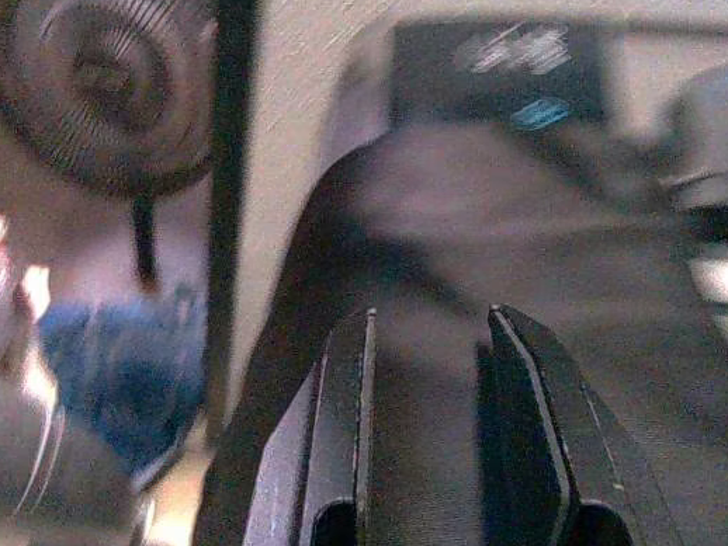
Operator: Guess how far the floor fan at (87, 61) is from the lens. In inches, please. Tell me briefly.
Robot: Estimated at 25.4 in.
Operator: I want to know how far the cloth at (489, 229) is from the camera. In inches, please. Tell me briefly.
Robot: About 6.2 in from the camera.
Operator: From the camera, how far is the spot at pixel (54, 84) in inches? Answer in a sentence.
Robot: That's 26.0 in.
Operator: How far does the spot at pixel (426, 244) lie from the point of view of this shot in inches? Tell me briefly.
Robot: Approximately 6.0 in.
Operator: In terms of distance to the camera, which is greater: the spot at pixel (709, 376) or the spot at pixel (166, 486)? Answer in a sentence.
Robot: The spot at pixel (166, 486), it's more distant.
